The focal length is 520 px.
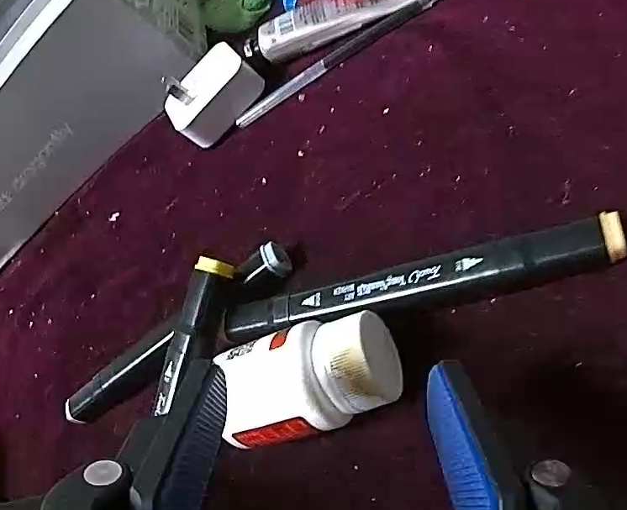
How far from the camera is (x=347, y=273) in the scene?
0.186 meters

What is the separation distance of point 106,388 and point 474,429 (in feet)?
0.611

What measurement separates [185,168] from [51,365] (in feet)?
0.484

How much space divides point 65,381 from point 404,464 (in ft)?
0.693

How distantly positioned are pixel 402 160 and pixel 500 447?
0.425ft

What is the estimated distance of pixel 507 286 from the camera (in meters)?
0.141

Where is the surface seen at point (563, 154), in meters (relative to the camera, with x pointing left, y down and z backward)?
(-0.081, -0.033, -0.153)

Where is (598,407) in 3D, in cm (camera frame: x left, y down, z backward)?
(-7.6, 4.1, -11.9)

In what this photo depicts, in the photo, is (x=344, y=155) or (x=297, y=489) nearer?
(x=297, y=489)

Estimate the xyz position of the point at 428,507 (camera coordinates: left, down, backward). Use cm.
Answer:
(-3.3, 7.3, -13.5)

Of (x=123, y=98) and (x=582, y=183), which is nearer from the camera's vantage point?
(x=582, y=183)

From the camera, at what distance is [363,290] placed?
161mm

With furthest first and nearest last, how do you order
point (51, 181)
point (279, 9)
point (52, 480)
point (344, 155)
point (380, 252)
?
point (51, 181), point (279, 9), point (52, 480), point (344, 155), point (380, 252)

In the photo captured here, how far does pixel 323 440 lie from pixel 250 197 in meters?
0.117

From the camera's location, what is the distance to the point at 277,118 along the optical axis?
0.247 meters

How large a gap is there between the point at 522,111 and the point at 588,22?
4.9 centimetres

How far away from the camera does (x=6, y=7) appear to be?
1121 millimetres

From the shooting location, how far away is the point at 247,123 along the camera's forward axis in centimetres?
25.8

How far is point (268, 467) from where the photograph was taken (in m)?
0.171

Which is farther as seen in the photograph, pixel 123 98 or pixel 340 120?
pixel 123 98

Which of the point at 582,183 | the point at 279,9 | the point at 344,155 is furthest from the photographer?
the point at 279,9

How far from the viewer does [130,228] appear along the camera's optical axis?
0.287 metres

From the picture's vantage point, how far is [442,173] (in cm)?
17.9
